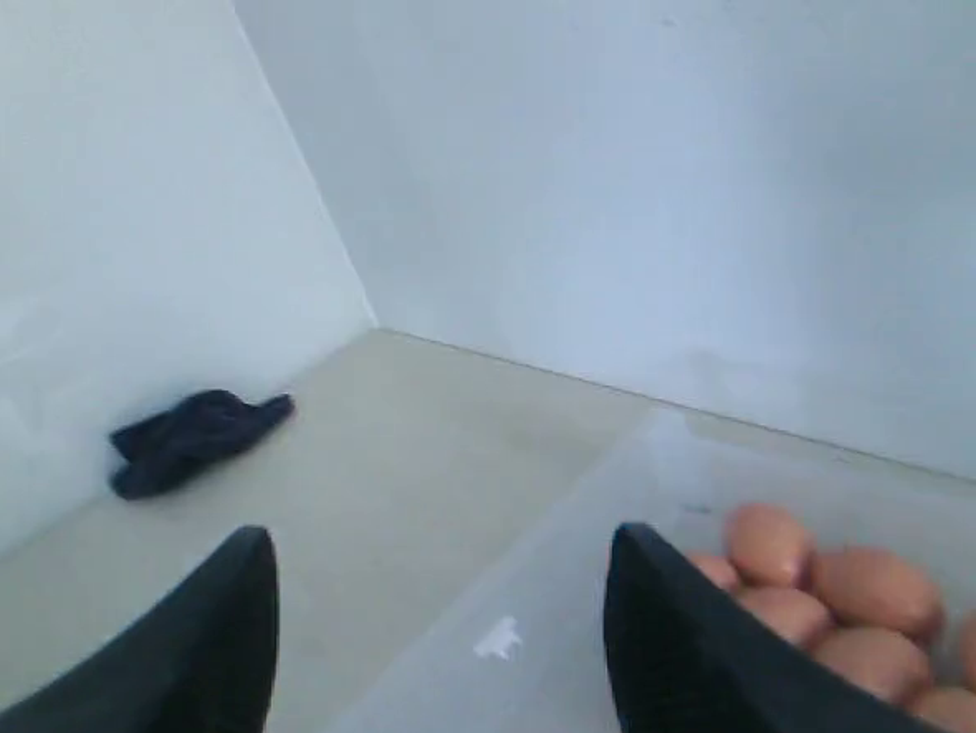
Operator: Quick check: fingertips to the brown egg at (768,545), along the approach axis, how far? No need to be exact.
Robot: approx. 25 centimetres
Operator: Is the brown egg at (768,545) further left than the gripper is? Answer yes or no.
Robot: no
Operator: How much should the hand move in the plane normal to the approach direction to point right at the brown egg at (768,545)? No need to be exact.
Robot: right by 17 centimetres and down by 16 centimetres
